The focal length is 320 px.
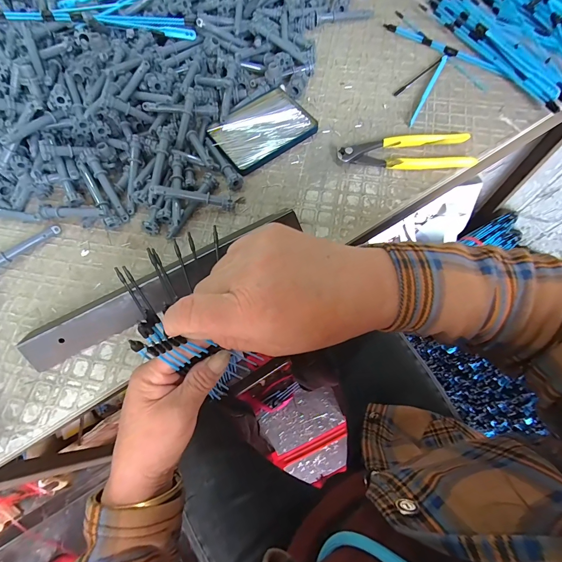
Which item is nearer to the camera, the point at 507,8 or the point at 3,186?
the point at 3,186

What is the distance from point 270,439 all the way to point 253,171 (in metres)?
0.84

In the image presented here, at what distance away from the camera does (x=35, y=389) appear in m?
0.33

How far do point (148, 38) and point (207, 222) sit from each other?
0.928ft

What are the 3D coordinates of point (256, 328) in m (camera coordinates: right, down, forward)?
(-0.013, 0.024, 0.163)

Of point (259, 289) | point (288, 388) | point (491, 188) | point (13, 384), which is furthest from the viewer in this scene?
point (288, 388)

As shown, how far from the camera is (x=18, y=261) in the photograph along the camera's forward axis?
38.5 cm

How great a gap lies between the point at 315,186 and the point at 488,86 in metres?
0.29

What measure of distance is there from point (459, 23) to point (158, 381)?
2.098ft

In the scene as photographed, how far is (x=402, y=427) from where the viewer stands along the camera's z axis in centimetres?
42.4

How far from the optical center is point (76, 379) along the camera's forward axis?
0.33 metres

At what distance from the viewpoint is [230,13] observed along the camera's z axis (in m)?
0.49

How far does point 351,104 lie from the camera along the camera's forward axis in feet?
1.48

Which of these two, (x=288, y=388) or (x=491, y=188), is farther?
(x=288, y=388)

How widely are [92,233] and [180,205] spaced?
118 millimetres

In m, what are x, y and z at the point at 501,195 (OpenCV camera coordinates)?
(0.552, -0.213, 0.797)

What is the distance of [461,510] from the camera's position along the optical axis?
193 mm

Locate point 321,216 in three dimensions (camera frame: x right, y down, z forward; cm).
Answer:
(4.9, -7.8, 38.5)

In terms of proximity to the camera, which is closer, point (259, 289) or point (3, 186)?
point (259, 289)

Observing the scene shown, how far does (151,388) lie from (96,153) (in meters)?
0.32

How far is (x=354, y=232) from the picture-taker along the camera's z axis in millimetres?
374

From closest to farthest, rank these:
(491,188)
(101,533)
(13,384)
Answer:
(101,533), (13,384), (491,188)

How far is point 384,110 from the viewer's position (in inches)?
17.37
